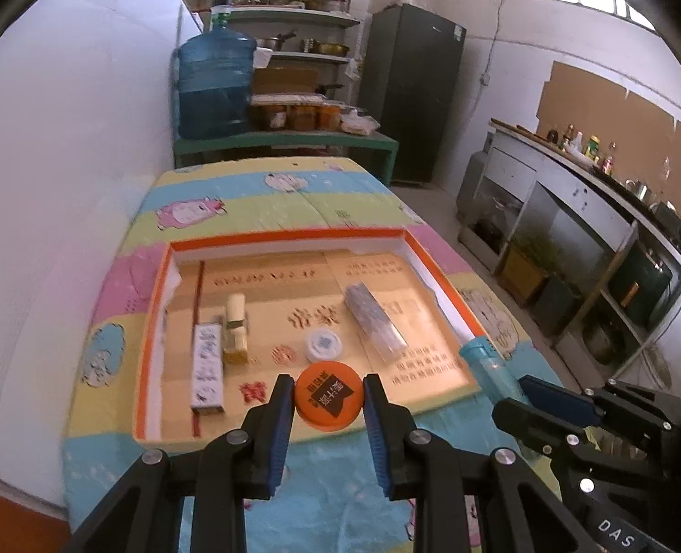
1. the depth at the point at <545, 480>?
15.7 centimeters.
2. What's the distance to the yellow box @ <236, 328> from the camera position?
22.1 centimeters.
3. Say the depth of the white patterned box @ <207, 367>.
19.5 centimeters.
4. Please report the distance between the lens and the orange-rimmed cardboard tray @ <156, 309>.
21.9 centimeters.
5. Q: distance between the point at <545, 480> and the colourful cartoon cloth @ <333, 518>?
19.6 centimeters.
6. Tell me how far into the scene the white round cap @ <323, 345> sits, measured from the camera.
23.0 centimeters.
7. Tell me if the round orange cap @ <329, 401> is beyond 4 centimeters from the camera. Return a boolean.
True
8. What is the depth value of the point at <452, 376>?
24.0 centimeters.
